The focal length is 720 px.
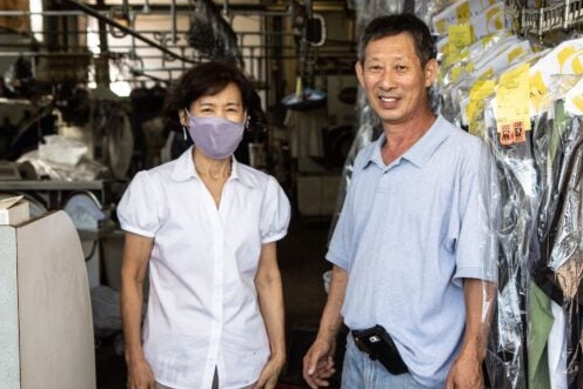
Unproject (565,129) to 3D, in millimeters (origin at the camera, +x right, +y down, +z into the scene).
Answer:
(640, -151, 1652)

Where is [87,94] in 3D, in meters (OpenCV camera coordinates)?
(-2.31, -1.13, 8.35)

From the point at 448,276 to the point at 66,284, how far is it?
0.90 meters

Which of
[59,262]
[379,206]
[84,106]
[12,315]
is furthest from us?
[84,106]

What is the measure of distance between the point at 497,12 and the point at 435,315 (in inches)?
60.9

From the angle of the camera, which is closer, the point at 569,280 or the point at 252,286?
the point at 569,280

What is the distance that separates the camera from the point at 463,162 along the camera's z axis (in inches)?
69.7

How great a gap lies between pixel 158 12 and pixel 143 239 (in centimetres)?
374

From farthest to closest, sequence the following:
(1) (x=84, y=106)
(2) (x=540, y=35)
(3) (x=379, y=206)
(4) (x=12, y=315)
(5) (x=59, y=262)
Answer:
(1) (x=84, y=106) > (2) (x=540, y=35) > (3) (x=379, y=206) > (5) (x=59, y=262) > (4) (x=12, y=315)

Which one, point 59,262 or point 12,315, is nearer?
point 12,315

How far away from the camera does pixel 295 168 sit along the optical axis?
35.2 ft

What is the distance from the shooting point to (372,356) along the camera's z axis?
1838 mm

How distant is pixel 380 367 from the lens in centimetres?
184

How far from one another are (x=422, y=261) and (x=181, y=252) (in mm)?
696

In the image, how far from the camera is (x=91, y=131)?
8564 millimetres

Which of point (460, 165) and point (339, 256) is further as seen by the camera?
point (339, 256)

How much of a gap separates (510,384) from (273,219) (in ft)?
2.76

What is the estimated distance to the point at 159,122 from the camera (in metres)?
9.53

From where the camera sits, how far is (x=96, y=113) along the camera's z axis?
8502mm

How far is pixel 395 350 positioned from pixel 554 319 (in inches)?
15.3

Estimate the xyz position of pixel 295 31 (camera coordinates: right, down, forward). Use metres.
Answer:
(0.04, -1.46, 6.50)

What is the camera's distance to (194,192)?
2.07 metres

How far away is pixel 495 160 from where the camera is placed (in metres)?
1.86
